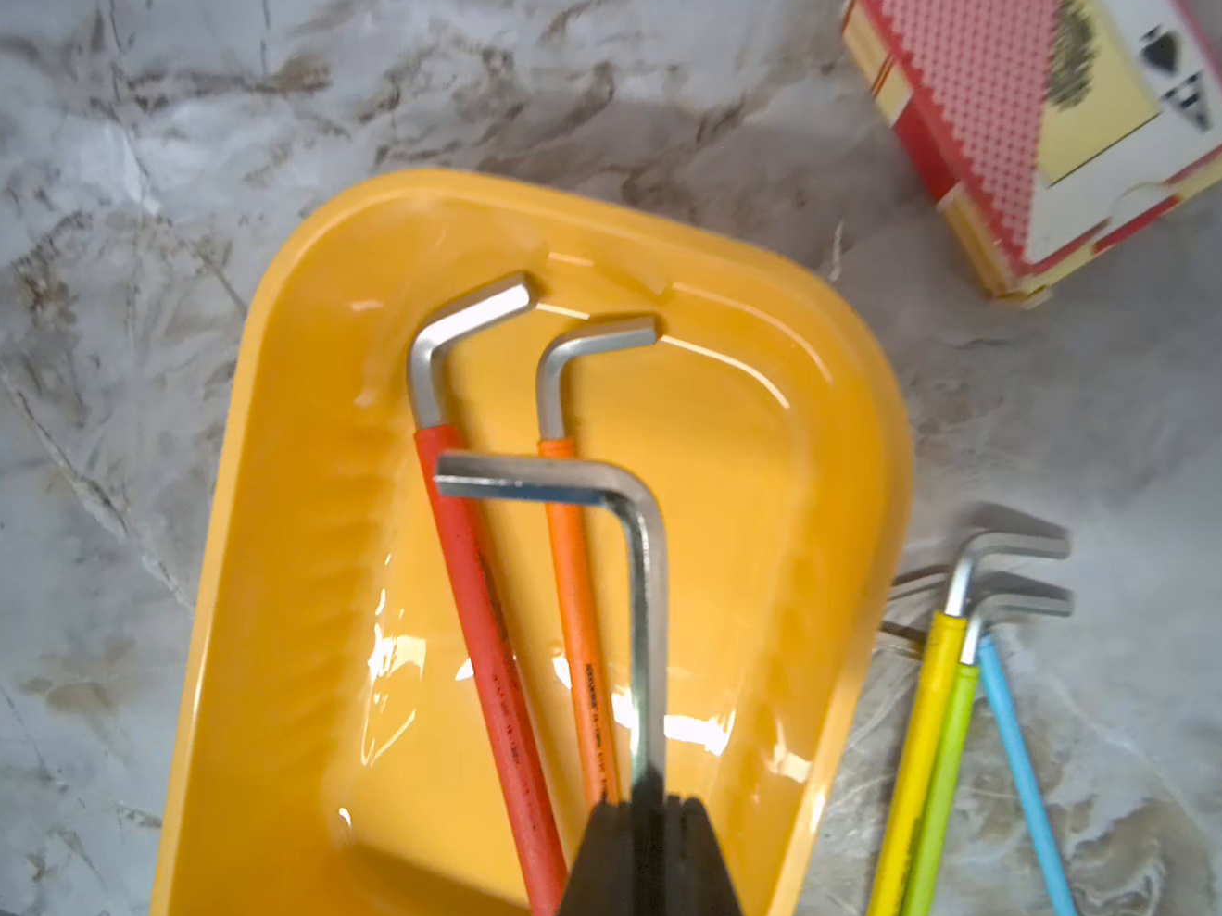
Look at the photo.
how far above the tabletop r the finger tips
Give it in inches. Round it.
5
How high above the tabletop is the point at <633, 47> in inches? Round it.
0
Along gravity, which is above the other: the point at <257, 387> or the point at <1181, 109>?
point at <257, 387>
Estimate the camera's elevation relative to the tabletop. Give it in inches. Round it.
8
